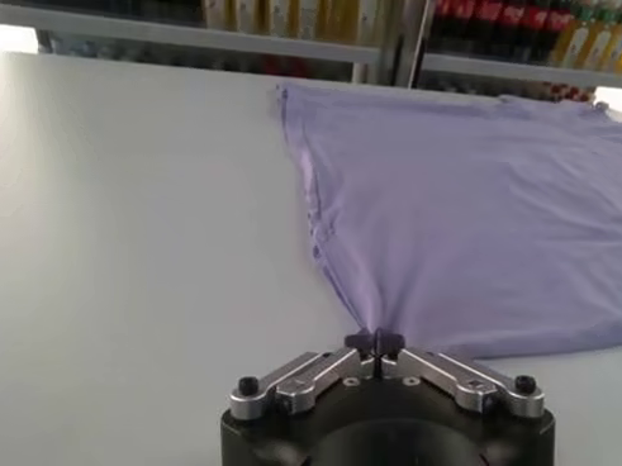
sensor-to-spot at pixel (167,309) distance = 24.5 cm
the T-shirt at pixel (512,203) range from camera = 37.4 cm
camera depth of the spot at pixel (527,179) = 41.6 cm
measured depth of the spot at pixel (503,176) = 41.5 cm
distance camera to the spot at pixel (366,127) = 47.6 cm
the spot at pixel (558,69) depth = 113.0 cm
